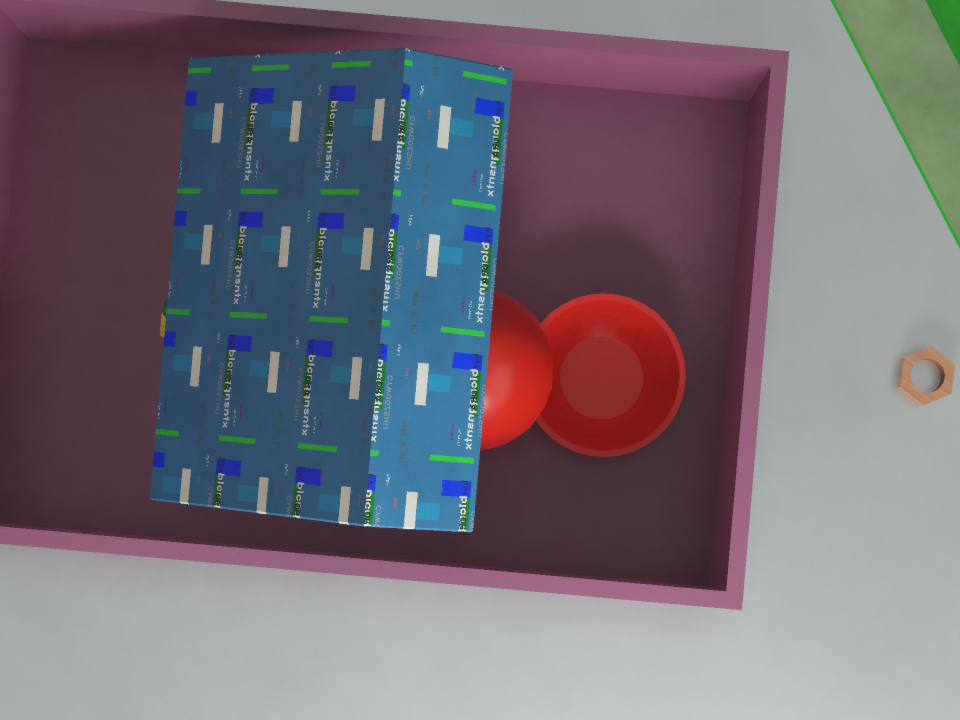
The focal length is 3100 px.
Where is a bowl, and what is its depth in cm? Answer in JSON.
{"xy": [610, 375], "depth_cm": 154.6}
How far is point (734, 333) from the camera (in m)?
1.516
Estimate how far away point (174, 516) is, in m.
1.546
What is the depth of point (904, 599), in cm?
154.7
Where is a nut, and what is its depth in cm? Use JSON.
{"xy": [943, 368], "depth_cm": 154.0}
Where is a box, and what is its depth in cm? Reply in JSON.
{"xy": [333, 286], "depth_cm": 135.1}
